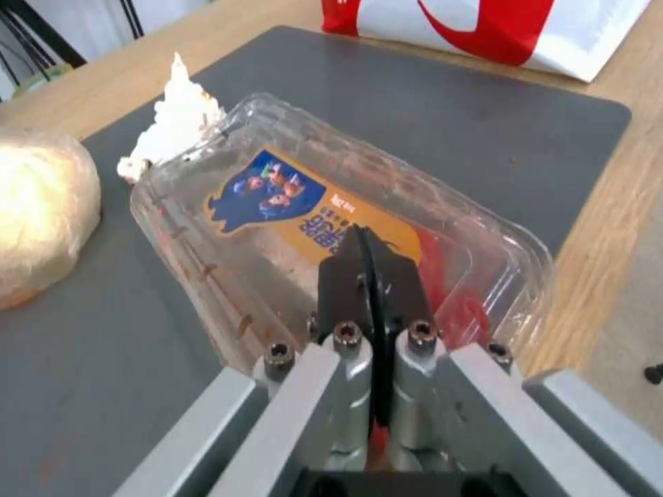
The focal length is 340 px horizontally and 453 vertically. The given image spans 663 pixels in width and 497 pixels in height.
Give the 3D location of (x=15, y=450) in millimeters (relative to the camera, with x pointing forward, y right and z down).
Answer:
(151, -142, 68)

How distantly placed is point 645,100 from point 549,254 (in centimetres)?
14.5

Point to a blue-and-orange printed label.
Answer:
(303, 208)

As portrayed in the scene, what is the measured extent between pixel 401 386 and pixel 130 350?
0.486 feet

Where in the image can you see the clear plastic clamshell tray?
[331,228]

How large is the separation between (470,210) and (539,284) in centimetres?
5.0

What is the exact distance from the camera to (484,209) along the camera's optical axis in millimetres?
193

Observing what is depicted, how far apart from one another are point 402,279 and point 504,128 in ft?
0.547

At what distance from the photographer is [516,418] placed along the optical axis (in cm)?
6.7

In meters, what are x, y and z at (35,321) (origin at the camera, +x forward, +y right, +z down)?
(0.196, -0.173, 0.032)

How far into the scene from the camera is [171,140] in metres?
0.269

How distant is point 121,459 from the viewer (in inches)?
5.55

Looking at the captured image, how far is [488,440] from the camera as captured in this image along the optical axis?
72mm

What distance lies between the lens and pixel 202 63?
1.397 ft

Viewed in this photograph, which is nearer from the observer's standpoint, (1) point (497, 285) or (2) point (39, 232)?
(1) point (497, 285)

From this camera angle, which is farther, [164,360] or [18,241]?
[18,241]

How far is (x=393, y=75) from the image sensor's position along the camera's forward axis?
0.309 m

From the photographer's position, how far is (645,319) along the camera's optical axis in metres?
0.953

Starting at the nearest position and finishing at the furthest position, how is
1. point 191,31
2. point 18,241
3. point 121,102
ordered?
point 18,241, point 121,102, point 191,31
